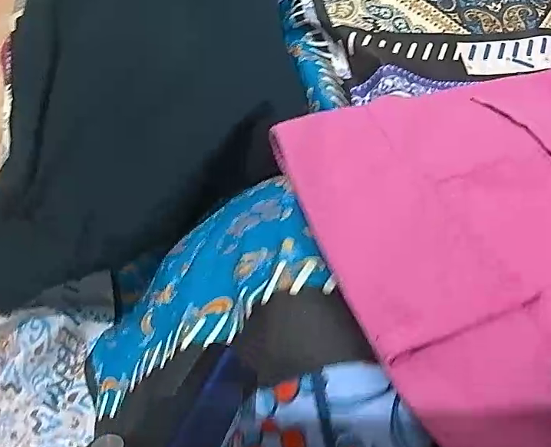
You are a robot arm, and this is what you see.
**Question:** Okay, how far behind the point at x=212, y=399 does the point at x=24, y=191 sit?
1. 181 millimeters
2. 394 millimeters
**Answer:** 1

**Question:** Quick one: depth of the point at x=318, y=91?
1. 133 millimeters
2. 237 millimeters
**Answer:** 2

**Question:** Depth of the point at x=397, y=176 from the viewer?
1. 90 millimeters
2. 51 millimeters
3. 158 millimeters
**Answer:** 3

**Question:** Give me the range from the camera to the point at x=130, y=215.
1. 140 millimeters
2. 251 millimeters
**Answer:** 2

